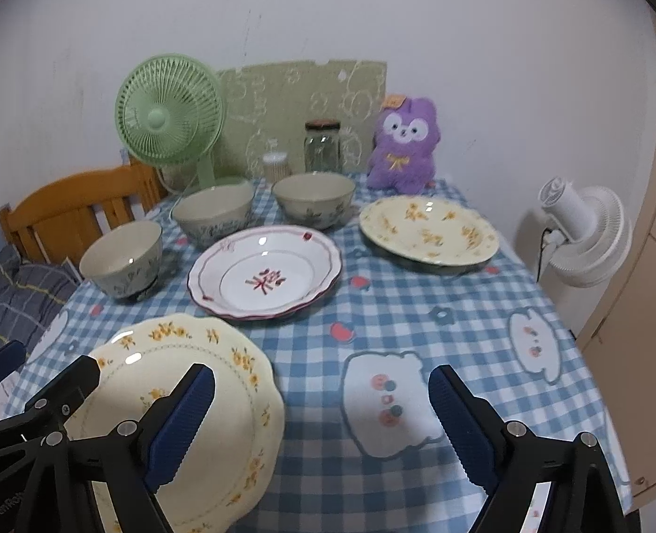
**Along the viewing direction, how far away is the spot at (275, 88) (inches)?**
21.5 inches.

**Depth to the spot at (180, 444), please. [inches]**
2.8 inches.

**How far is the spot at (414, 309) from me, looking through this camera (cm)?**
30.1 centimeters.

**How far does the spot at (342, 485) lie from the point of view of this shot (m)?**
0.158 meters.

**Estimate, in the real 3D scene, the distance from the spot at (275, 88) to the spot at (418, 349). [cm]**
58.9 centimeters.

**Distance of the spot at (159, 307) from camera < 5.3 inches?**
No.

